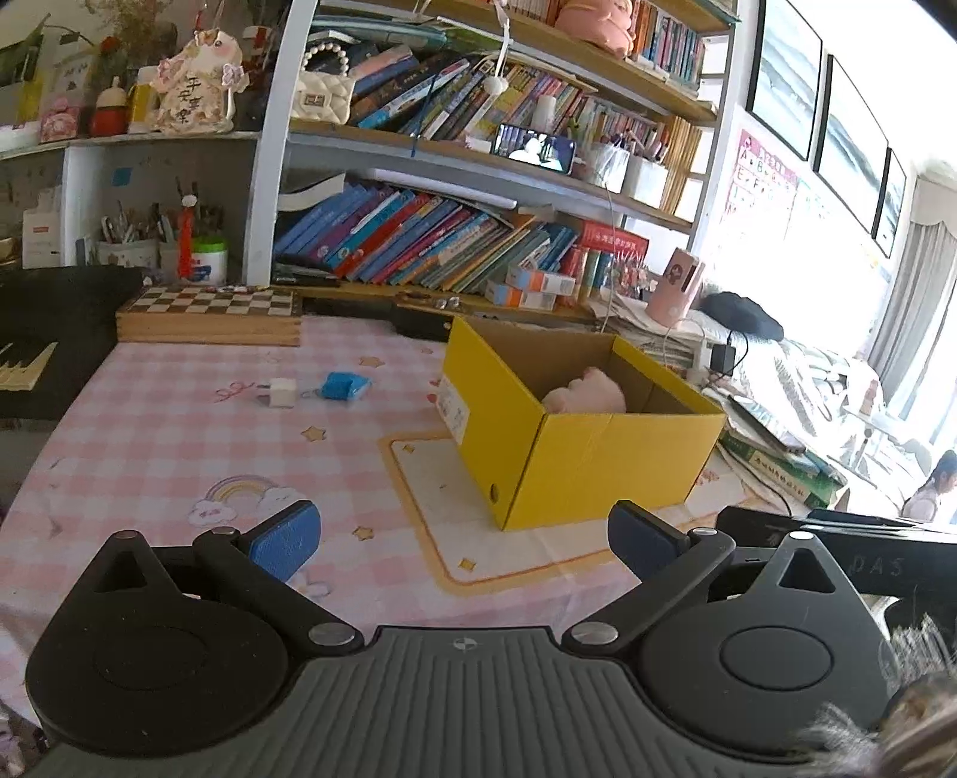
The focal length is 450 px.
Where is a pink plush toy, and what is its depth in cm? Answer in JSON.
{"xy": [590, 392], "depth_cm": 50.4}
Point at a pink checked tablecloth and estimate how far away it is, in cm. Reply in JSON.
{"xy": [180, 443], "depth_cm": 36.3}
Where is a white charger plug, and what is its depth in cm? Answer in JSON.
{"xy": [282, 394], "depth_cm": 45.0}
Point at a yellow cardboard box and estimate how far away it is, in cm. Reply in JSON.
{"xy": [605, 461], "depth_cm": 36.2}
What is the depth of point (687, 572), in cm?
7.5
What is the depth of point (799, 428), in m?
1.44
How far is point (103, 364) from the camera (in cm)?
44.0
